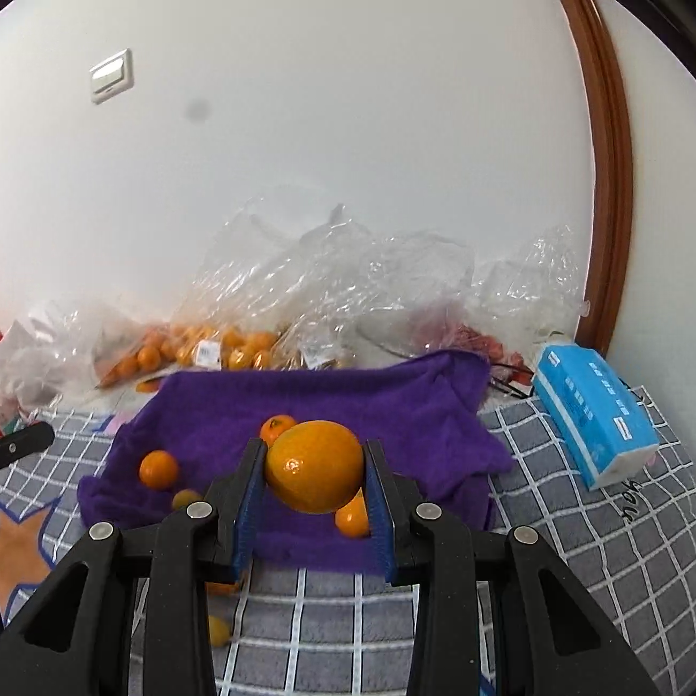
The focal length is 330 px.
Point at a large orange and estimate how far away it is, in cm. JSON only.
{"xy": [315, 467], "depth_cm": 9.9}
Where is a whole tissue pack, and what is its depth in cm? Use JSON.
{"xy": [595, 414], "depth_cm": 21.3}
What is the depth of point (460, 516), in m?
0.206
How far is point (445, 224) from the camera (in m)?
0.421
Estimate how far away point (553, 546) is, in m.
0.176
